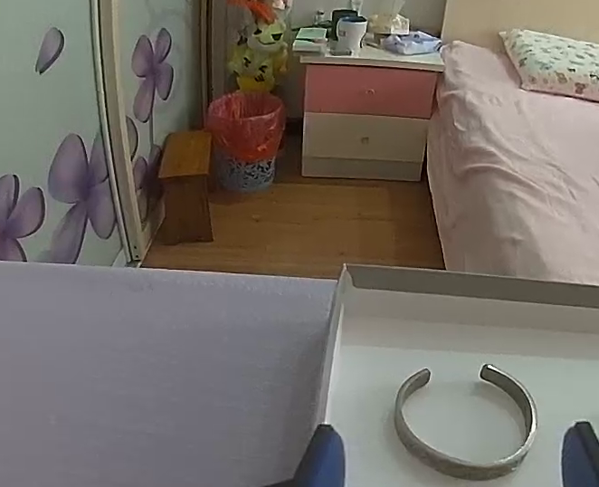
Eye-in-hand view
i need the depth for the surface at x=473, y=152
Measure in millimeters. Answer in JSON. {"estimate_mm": 1282}
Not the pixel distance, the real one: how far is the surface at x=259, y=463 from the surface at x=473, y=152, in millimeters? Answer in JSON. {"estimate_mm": 1179}
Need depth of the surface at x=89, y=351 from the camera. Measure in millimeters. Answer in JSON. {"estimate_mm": 292}
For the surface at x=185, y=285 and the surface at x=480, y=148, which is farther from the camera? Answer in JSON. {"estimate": "surface at x=480, y=148"}
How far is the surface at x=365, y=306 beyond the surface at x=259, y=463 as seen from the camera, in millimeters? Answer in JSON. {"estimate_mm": 63}
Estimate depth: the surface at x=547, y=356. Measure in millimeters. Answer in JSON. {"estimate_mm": 274}
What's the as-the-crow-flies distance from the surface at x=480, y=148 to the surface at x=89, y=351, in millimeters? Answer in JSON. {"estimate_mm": 1146}
